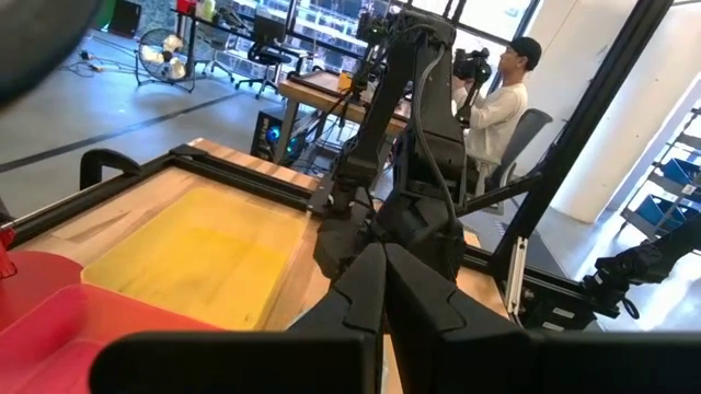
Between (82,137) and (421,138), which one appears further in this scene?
(82,137)

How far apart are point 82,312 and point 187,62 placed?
472.0cm

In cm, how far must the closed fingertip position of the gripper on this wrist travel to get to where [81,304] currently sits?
37.9

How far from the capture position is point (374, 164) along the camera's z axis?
2.258 ft

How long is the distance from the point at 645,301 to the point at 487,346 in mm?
3884

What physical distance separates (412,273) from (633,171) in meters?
5.025

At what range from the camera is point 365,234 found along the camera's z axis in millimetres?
457

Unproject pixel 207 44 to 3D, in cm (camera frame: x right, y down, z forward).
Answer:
(-191.3, -206.3, 464.7)

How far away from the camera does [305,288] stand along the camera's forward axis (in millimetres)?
547

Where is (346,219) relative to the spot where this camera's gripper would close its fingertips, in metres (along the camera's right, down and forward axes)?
(-0.023, 0.020, 0.636)

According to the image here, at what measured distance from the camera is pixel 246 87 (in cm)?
495.9

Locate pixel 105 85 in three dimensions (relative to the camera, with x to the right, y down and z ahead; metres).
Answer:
(-2.456, -1.142, 3.492)

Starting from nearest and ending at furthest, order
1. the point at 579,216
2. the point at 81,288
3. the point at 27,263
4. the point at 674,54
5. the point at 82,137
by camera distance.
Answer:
the point at 81,288, the point at 27,263, the point at 82,137, the point at 674,54, the point at 579,216

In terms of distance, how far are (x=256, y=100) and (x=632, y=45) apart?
4.636 m

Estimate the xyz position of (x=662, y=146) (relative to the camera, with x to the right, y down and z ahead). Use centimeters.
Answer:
(336.8, -59.4, 382.0)

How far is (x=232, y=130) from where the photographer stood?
11.488ft

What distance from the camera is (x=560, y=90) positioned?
4.114 metres

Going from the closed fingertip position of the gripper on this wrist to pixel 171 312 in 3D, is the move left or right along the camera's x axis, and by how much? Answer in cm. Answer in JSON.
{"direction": "left", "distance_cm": 19.0}

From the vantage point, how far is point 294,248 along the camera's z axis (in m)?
0.627

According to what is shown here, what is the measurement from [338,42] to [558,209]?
335.8 centimetres

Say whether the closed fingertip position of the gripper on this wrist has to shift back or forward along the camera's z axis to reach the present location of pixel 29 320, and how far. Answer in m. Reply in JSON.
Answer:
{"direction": "forward", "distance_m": 0.196}

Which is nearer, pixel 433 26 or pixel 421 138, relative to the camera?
pixel 421 138

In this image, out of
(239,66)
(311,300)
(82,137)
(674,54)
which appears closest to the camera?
(311,300)

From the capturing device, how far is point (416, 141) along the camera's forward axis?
0.383 m

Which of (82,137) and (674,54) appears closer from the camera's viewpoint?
(82,137)

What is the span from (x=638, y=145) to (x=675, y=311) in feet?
5.703

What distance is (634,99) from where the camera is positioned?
11.964 feet
